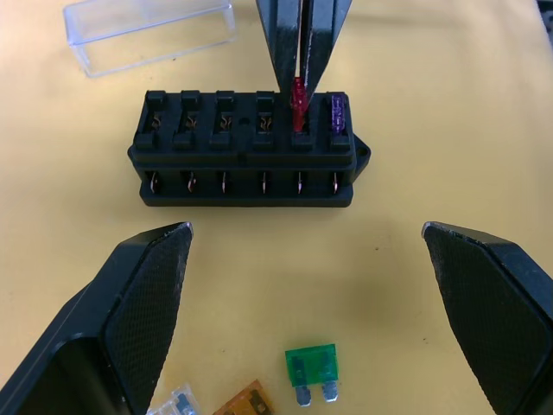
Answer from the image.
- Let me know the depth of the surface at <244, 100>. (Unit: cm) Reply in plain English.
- Roughly 13.7 cm.
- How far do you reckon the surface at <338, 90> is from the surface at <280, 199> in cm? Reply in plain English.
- Straight line: 6.8 cm.
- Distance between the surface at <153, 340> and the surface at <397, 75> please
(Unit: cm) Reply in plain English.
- roughly 16.4 cm
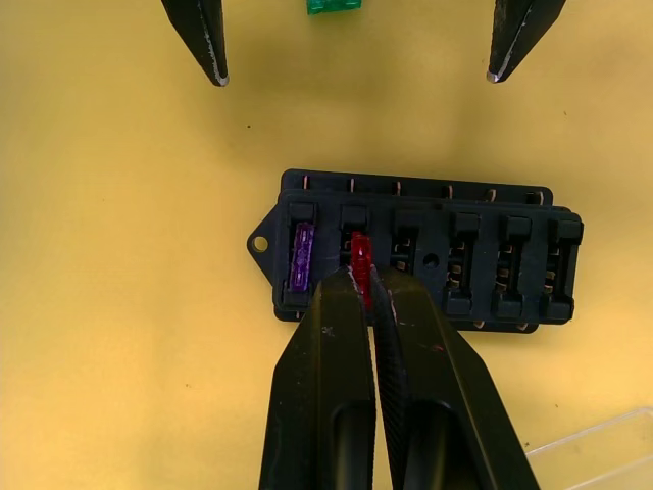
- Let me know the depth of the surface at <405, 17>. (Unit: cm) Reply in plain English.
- Roughly 13.1 cm.
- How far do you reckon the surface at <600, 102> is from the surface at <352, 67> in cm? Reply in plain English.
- Straight line: 8.6 cm.
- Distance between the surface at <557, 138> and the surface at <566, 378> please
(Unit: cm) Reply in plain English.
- roughly 8.5 cm
